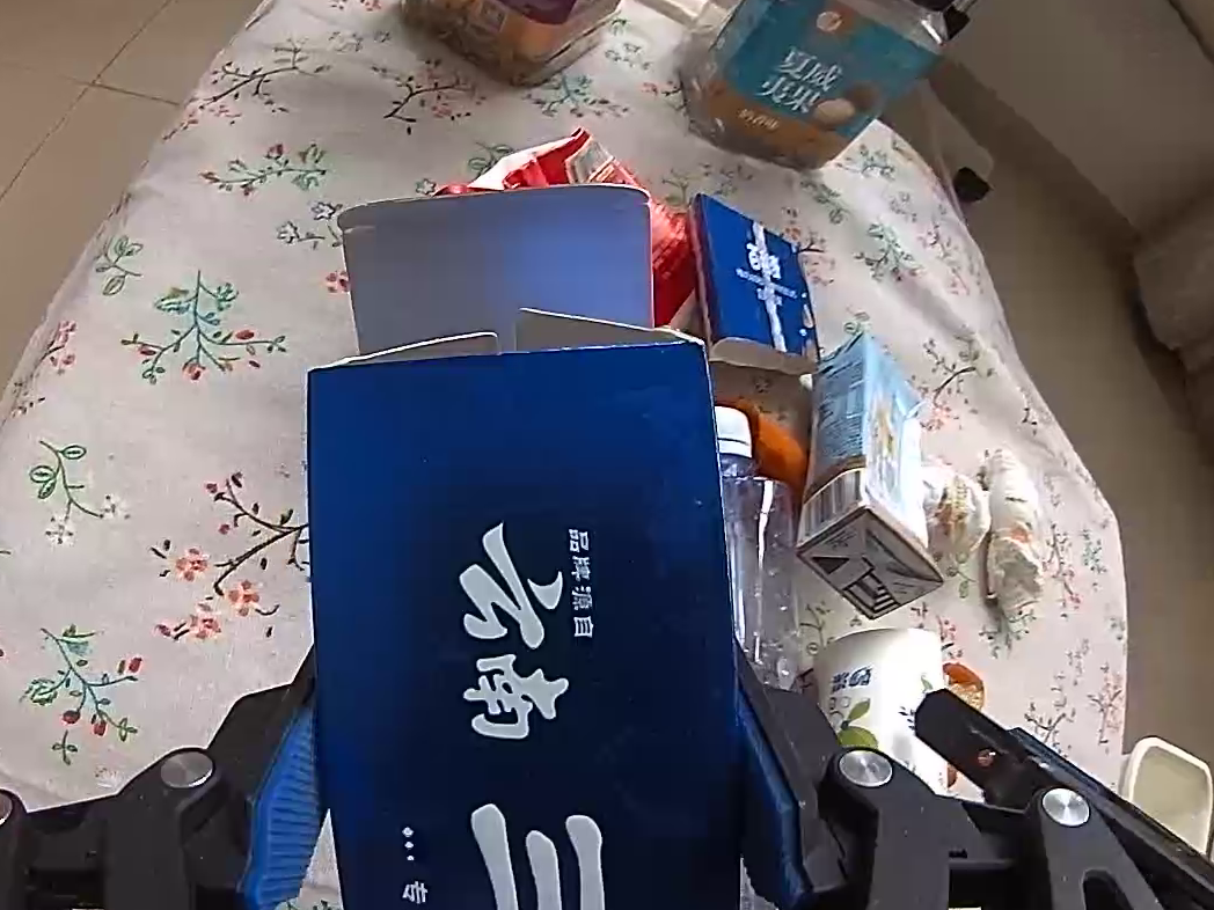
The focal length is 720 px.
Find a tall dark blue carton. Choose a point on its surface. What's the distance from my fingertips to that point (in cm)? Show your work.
Where the fingertips would meet: pixel (525, 641), depth ≈ 13.1 cm
Tall dark blue carton: pixel (525, 641), depth ≈ 8.9 cm
Ahead = object depth − fingertip depth = 8.9 − 13.1 = -4.2 cm
Right of the fingertips ≈ 0.0 cm
Down from the fingertips ≈ -1.1 cm
Distance = √(ahead² + right² + down²) = √((-4.2)² + 0.0² + (-1.1)²) = 4.3 cm
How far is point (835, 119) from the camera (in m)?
0.326
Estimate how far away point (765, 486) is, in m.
0.229
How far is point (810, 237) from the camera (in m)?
0.351
